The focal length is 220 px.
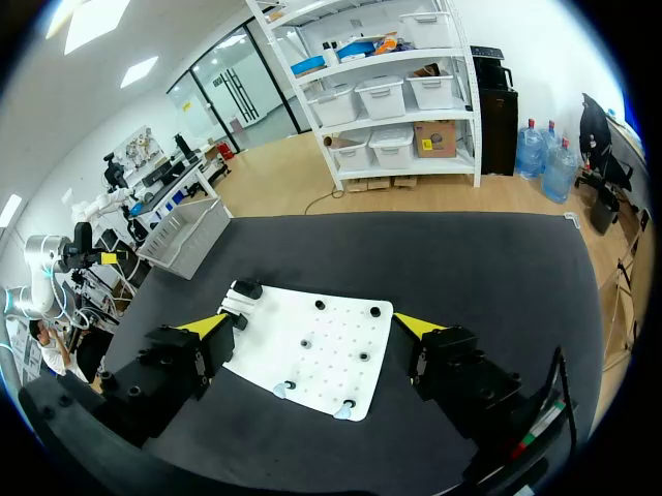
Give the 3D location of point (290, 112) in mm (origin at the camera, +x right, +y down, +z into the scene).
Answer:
(-473, -2172, 3195)

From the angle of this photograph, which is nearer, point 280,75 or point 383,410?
point 383,410

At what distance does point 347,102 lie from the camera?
1204mm

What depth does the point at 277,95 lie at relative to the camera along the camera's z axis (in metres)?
3.01

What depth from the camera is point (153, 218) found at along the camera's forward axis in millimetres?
2864

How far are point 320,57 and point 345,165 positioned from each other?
895mm

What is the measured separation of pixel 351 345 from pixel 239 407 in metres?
0.19

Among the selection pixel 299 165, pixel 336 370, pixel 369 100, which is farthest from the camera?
pixel 299 165

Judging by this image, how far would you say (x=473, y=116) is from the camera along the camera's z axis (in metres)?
0.93

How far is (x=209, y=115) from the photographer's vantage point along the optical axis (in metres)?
3.57

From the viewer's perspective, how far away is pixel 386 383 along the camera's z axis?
203 millimetres

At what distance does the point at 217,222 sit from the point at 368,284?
0.44 meters

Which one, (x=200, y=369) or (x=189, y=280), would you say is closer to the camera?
(x=200, y=369)

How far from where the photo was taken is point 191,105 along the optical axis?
134.94 inches

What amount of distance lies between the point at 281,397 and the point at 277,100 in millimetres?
3903

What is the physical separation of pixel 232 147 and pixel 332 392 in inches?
189.10

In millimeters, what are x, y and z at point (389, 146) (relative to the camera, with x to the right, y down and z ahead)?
(487, -655, 1348)

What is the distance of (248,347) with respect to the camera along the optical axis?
0.967 feet

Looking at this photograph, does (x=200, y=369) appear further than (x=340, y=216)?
No

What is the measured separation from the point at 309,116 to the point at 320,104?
145 millimetres

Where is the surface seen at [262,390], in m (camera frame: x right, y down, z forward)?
(-0.078, 0.207, 0.245)

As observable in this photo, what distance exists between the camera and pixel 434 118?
107.3 cm

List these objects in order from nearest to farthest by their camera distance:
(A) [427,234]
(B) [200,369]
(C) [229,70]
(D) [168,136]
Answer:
(B) [200,369]
(A) [427,234]
(C) [229,70]
(D) [168,136]
